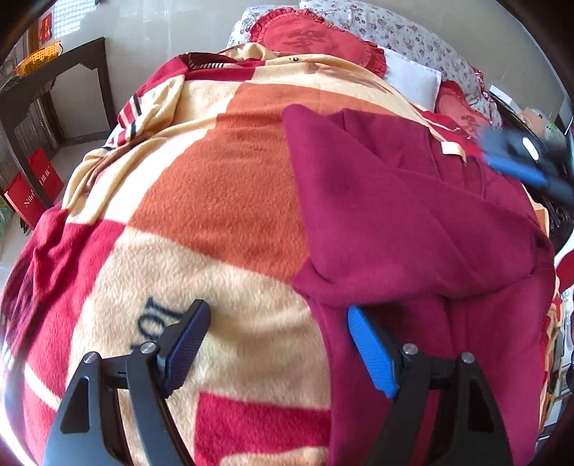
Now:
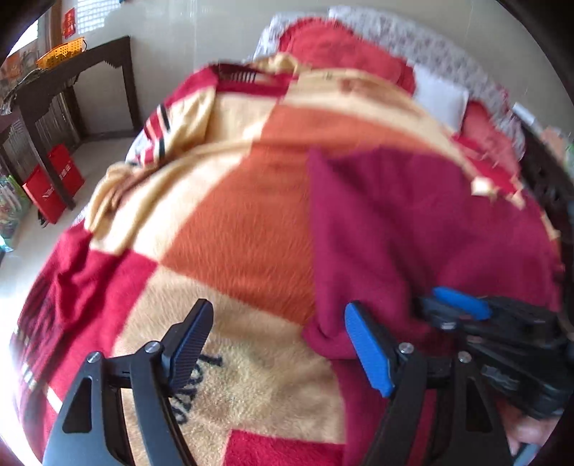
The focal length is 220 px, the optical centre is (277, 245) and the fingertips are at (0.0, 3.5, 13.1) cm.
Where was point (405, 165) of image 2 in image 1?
[370, 124]
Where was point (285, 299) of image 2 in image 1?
[246, 249]
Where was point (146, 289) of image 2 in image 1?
[114, 249]
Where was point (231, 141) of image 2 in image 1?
[198, 119]
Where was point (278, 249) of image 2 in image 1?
[238, 204]
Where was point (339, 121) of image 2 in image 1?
[302, 95]
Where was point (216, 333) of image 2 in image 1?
[179, 286]
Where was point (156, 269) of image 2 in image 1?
[123, 230]
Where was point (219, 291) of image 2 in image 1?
[181, 244]
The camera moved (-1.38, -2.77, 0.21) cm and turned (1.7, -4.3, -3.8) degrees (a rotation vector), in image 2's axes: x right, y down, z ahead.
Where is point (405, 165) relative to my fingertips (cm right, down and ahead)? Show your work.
Match in image 1: (370, 124)
Lens distortion: too large to triangulate
Depth by eye ≈ 17.4 cm
Right of the camera ≈ 12.2 cm
Down from the camera ≈ -7.6 cm
Offset = (right, down, depth) - fingertips = (12.2, -7.6, 17.4) - (0.0, 3.5, 13.1) = (12.2, -11.1, 4.3) cm
Would the fingertips close on that exact spot? no
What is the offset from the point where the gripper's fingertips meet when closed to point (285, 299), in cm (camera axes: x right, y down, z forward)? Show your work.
Match in image 1: (246, 249)
Lens distortion: small
Corrected for the turn = (246, 249) rotated by (-1.7, 4.3, 3.8) degrees = (262, 254)
Parallax in y = 254 - 299 = -45 px
Pixels from centre = 254 - 245 = 9 px
Depth = (focal length * move down - pixels from centre * move ahead) / parallax = (220 * (-2.77) - 9 * 0.21) / (-45) = (-609.4 - 1.89) / (-45) = -611.29 / (-45) = 13.6 cm
Right of the camera = (x - centre x) * depth / focal length = (285 - 277) * 13.6 / 220 = 0.5 cm
Down from the camera = (y - centre y) * depth / focal length = (299 - 245) * 13.6 / 220 = 3.3 cm
Offset = (right, down, depth) - fingertips = (0.5, 3.3, 13.6) - (0.0, 3.5, 13.1) = (0.5, -0.2, 0.5) cm
Would the fingertips close on that exact spot? maybe
